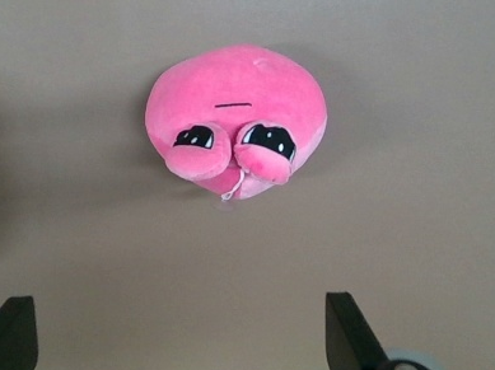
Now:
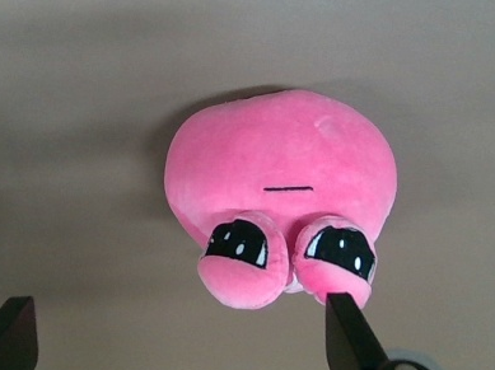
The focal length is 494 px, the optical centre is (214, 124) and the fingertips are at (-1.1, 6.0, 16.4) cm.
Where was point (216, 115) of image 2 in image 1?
[182, 64]
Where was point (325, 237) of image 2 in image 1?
[256, 130]
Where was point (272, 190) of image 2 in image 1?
[221, 106]
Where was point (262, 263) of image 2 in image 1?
[209, 146]
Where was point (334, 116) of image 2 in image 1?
[270, 59]
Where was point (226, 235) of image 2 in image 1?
[185, 135]
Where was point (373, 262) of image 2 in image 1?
[294, 150]
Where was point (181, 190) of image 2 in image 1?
[156, 119]
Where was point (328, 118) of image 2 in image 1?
[265, 60]
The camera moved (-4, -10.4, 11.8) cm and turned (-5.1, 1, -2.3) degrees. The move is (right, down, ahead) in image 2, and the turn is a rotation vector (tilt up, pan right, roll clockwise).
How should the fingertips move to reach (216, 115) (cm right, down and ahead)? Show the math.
Same point in image 1: (182, 64)
Lens distortion: small
Without the rotation = (182, 64) rotated by (5.1, -1, 2.3) degrees = (176, 17)
Disparity in y = 17 - 115 = -98 px
Pixels from centre = 17 - 124 = -107 px
Depth = (focal length * move down - pixels from centre * move ahead) / disparity = (494 * (-10.4) - (-107) * 11.8) / (-98) = (-5137.6 - (-1262.6)) / (-98) = -3875 / (-98) = 39.5 cm
Right of the camera = (x - centre x) * depth / focal length = (216 - 214) * 39.5 / 494 = 0.2 cm
Down from the camera = (y - centre y) * depth / focal length = (115 - 124) * 39.5 / 494 = -0.7 cm
Offset = (right, down, depth) - fingertips = (0.2, -0.7, 39.5) - (-1.1, 6.0, 16.4) = (1.3, -6.7, 23.1) cm
Between the fingers? no
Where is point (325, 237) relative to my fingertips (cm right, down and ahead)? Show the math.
Same point in image 1: (256, 130)
Lens distortion: small
Without the rotation = (256, 130) rotated by (5.1, -1, 2.3) degrees = (248, 87)
Disparity in y = 87 - 237 = -150 px
Pixels from centre = 87 - 124 = -37 px
Depth = (focal length * move down - pixels from centre * move ahead) / disparity = (494 * (-10.4) - (-37) * 11.8) / (-150) = (-5137.6 - (-436.6)) / (-150) = -4701 / (-150) = 31.3 cm
Right of the camera = (x - centre x) * depth / focal length = (325 - 214) * 31.3 / 494 = 7.0 cm
Down from the camera = (y - centre y) * depth / focal length = (237 - 124) * 31.3 / 494 = 7.2 cm
Offset = (right, down, depth) - fingertips = (7.0, 7.2, 31.3) - (-1.1, 6.0, 16.4) = (8.1, 1.2, 14.9) cm
Between the fingers? no
